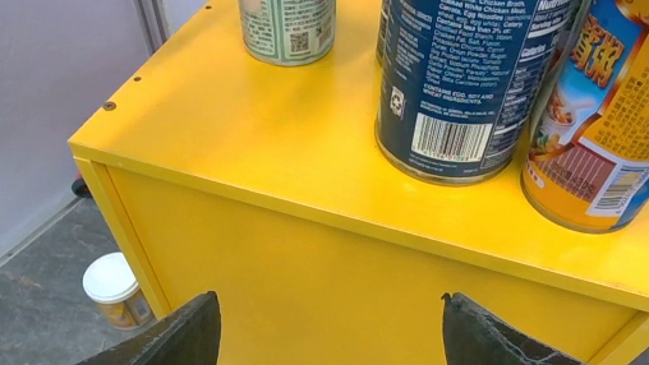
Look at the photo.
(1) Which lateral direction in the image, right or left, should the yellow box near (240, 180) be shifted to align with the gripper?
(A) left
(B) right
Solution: (B) right
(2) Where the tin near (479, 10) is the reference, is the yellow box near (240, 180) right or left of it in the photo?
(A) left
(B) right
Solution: (A) left
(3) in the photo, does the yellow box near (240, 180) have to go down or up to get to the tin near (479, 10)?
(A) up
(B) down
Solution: (A) up
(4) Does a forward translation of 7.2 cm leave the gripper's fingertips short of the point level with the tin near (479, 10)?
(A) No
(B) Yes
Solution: (B) Yes
